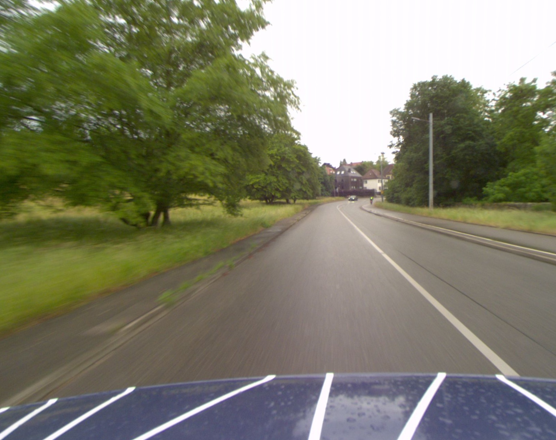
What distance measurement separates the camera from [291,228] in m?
20.2

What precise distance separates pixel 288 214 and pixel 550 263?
76.6 feet

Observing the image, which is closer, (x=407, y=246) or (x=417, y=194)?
(x=407, y=246)

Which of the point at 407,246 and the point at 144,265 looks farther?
the point at 407,246

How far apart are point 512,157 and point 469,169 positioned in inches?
181

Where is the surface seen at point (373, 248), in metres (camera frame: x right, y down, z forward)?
(3.49, 1.01, 11.53)

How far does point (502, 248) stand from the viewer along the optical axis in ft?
31.0

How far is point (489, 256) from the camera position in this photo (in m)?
8.89

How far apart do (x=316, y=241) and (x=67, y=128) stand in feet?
29.7

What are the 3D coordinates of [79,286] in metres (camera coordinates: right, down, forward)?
(-2.64, 0.89, 5.08)

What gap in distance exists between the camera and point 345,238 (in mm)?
14385

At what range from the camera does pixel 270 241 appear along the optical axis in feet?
45.3

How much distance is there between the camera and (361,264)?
8.56m

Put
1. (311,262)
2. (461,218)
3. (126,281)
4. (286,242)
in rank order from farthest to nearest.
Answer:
(461,218) → (286,242) → (311,262) → (126,281)

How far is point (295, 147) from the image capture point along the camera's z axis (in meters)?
46.0

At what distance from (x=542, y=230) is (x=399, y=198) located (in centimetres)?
4807

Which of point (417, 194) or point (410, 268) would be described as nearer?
point (410, 268)

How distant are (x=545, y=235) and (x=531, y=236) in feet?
1.48

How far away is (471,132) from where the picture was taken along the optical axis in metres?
30.0

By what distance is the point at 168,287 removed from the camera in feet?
22.9

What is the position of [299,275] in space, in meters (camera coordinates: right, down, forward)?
(0.55, 1.28, 7.70)

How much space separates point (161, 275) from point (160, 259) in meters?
0.66

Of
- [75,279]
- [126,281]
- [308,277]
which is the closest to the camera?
[75,279]
